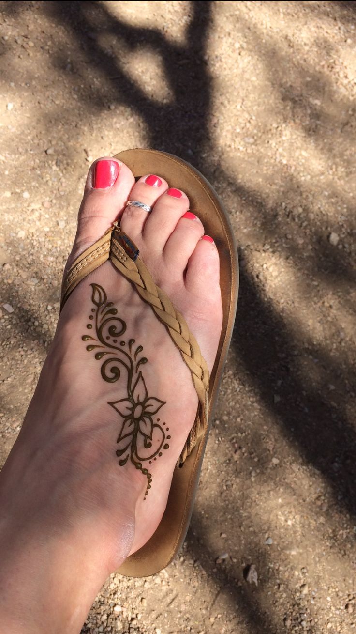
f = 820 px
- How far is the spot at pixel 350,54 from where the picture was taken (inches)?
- ~25.3 inches.
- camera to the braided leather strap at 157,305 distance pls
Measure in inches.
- ~18.9 inches.
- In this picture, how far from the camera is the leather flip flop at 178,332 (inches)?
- ~18.8 inches.
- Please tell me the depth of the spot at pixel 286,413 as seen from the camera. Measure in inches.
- ~20.4 inches.
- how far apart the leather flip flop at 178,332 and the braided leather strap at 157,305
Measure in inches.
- ~0.8 inches.
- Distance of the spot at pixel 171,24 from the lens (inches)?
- ~25.3 inches.
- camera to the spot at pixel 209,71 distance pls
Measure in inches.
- ~24.6 inches.
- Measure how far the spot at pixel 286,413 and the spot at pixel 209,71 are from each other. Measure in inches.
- ~10.8 inches.
